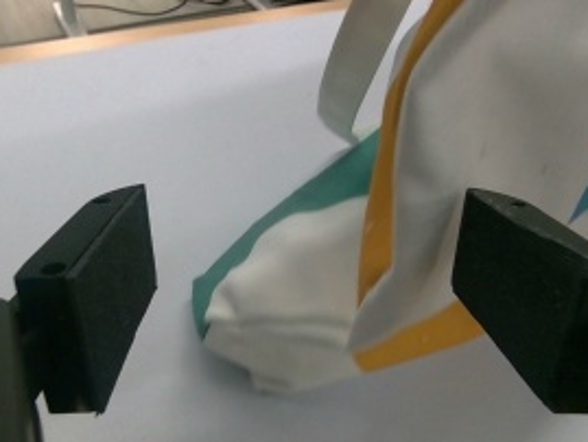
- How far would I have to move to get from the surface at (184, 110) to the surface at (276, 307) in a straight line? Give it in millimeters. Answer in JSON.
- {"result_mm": 231}
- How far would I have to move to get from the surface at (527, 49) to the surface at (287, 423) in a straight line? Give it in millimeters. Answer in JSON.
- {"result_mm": 184}
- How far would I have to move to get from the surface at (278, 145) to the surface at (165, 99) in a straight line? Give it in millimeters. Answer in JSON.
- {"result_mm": 103}
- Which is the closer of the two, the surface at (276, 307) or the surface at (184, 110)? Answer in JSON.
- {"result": "surface at (276, 307)"}
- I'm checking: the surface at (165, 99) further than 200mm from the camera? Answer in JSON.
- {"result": true}
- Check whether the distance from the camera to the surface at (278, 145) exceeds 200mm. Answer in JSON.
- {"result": true}
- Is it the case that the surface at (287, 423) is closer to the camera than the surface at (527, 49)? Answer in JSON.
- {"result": false}
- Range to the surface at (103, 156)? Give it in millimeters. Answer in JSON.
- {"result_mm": 327}
